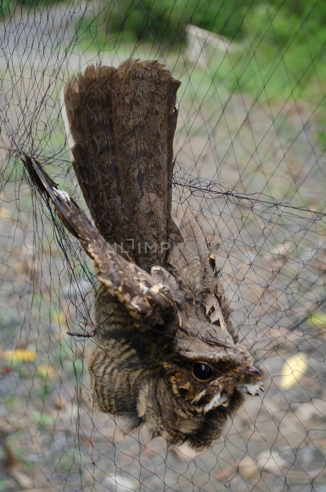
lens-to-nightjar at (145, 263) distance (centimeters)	51.1
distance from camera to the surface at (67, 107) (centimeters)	47.0
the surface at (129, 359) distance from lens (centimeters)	49.3
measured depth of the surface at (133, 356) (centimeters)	49.1
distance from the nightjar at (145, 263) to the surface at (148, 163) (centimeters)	7.9
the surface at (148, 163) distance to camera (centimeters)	49.1
